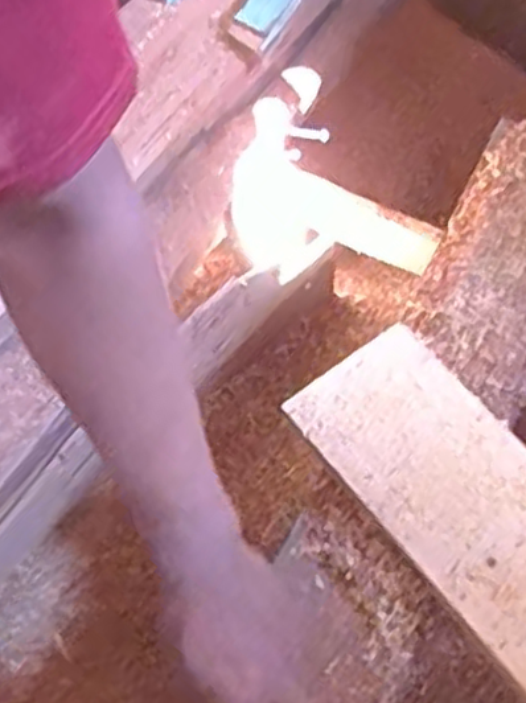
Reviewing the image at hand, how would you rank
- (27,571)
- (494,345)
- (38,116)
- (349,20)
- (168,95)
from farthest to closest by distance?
1. (349,20)
2. (27,571)
3. (168,95)
4. (494,345)
5. (38,116)

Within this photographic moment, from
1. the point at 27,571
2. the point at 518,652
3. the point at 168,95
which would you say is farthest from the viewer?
the point at 27,571

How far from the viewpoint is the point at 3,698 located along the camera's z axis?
0.791 metres

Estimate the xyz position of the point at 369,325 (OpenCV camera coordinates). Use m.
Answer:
(0.118, -0.028, 0.961)

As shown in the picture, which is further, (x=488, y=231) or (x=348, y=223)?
(x=348, y=223)

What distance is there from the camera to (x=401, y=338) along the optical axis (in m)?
0.648

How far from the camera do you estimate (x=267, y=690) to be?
50.0 centimetres

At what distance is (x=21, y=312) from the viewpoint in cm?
43.5

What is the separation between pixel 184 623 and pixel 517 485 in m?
0.236

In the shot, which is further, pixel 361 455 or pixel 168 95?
pixel 168 95

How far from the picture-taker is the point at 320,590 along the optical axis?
0.604 m

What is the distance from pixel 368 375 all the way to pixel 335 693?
0.712 feet

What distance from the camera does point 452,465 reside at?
589mm

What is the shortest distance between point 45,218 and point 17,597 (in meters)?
0.549

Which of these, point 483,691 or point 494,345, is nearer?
point 494,345

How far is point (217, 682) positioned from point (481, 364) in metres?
0.305

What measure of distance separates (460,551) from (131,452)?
23.9 cm

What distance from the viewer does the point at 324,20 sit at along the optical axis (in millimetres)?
939

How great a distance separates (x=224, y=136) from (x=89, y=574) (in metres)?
0.428

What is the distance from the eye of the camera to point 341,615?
1.947 ft

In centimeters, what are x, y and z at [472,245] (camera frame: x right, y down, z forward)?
(17.3, -8.8, 71.7)

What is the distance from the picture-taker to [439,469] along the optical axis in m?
0.590

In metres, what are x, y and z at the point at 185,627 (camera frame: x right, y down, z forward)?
(-0.043, 0.156, 0.499)
